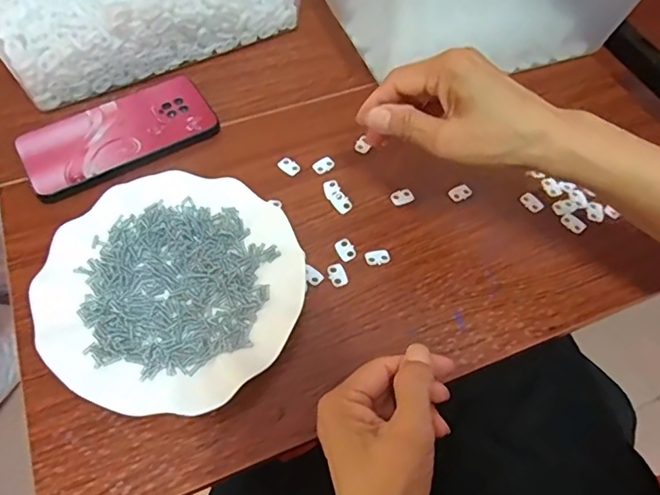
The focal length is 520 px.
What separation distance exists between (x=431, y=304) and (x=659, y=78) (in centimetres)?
42.3

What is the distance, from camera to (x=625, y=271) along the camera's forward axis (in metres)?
0.419

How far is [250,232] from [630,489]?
1.306 ft

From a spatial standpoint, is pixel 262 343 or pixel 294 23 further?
pixel 294 23

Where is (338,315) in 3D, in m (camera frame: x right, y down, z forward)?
(0.006, 0.050, 0.387)

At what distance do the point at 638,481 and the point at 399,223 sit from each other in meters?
0.316

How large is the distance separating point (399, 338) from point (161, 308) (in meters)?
0.173

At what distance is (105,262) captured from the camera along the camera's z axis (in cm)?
38.5

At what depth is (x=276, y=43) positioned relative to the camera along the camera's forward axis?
0.542 metres

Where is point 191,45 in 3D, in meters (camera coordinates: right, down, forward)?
(-0.135, -0.195, 0.502)

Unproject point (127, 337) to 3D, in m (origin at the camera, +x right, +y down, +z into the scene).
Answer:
(-0.140, 0.062, 0.357)

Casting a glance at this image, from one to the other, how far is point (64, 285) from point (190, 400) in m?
0.129

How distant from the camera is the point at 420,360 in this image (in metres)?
0.313

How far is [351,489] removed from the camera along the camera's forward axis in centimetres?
28.0

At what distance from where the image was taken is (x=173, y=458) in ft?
1.085

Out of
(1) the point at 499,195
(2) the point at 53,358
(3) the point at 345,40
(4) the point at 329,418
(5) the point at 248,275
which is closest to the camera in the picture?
(4) the point at 329,418

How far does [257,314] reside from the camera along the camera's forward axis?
14.54 inches

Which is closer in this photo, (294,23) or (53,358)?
(53,358)

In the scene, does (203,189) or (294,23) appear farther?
(294,23)

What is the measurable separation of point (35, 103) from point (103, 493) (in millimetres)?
346

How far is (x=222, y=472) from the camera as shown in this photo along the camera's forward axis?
0.328m

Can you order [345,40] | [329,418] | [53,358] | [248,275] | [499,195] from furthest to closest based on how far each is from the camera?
[345,40]
[499,195]
[248,275]
[53,358]
[329,418]

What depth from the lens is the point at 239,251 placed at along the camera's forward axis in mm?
397
